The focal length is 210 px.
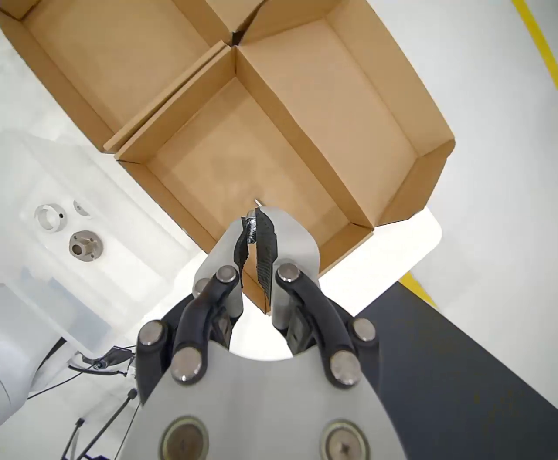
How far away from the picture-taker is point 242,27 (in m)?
0.249

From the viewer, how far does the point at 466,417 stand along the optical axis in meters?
0.527

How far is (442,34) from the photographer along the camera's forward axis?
3.011ft

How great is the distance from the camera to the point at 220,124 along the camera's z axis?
329 millimetres

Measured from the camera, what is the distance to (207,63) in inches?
9.96

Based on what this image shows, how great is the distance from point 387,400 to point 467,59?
163.2cm

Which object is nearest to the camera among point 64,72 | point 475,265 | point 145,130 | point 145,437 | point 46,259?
point 145,437

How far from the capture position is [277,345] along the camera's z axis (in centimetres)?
42.3

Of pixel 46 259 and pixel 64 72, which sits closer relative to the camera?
pixel 64 72

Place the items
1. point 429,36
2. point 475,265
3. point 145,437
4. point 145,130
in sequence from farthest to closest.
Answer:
point 475,265, point 429,36, point 145,130, point 145,437

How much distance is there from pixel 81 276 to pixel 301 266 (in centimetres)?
46.2

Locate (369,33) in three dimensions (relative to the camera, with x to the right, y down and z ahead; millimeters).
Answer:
(170, -318, 323)

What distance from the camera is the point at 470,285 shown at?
1241mm

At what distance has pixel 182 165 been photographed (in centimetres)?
33.9

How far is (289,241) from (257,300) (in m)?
0.256

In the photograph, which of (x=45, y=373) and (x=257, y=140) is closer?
(x=257, y=140)

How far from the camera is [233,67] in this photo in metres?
0.291

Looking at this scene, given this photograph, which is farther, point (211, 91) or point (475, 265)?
point (475, 265)

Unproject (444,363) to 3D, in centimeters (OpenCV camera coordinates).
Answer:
(63.2, 50.3, 68.6)

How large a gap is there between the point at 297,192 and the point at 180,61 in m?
0.270

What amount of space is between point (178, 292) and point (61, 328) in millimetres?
177

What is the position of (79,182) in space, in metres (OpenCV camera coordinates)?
(-0.314, -0.068, 0.339)

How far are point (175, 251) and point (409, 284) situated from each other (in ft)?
4.199
